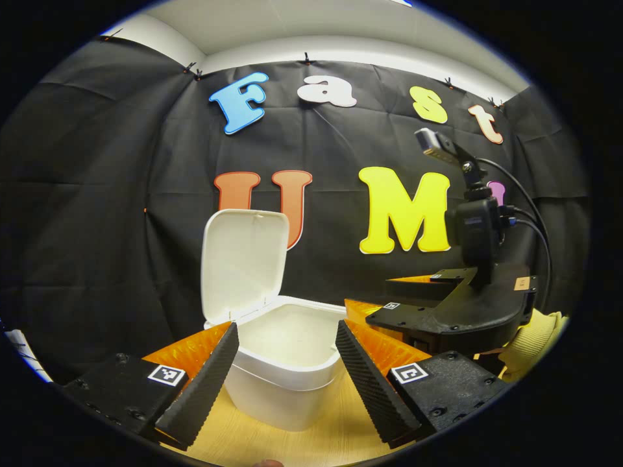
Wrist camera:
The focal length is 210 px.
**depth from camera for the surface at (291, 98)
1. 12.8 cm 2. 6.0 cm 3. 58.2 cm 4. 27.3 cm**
3

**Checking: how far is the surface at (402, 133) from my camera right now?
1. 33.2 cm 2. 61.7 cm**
2

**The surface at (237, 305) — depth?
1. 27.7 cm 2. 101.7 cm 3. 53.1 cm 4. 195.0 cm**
1

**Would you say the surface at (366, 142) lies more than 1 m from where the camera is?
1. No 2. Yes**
1

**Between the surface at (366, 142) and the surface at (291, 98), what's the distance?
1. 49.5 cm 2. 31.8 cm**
2

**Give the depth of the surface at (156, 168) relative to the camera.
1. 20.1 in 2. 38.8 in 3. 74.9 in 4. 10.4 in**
1

